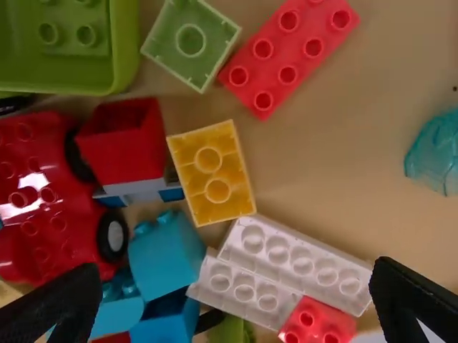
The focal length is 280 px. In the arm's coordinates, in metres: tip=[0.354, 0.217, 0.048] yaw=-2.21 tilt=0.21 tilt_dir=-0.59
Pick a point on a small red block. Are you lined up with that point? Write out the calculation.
Small red block: pixel (317, 321)
Spot straight below the gripper: (237, 217)
Offset right in the image ≈ 0.046 m
Offset up in the image ≈ -0.065 m
Image right, in the arm's axes = (cos(yaw), sin(yaw)) = (cos(-2.21), sin(-2.21)) = (-0.597, -0.803)
Image up, in the arm's axes = (-sin(yaw), cos(yaw)) = (0.803, -0.597)
Move = offset right · image right + offset up · image up = 0.046 · (-0.597, -0.803) + (-0.065) · (0.803, -0.597) = (-0.080, 0.002) m
Goal = tip + move = (0.354, 0.217) + (-0.080, 0.002) = (0.274, 0.219) m
Length of the move = √((-0.080)² + 0.002²) = 0.080 m
Lined up (within 0.02 m)? 0.080 ≥ 0.02, so no
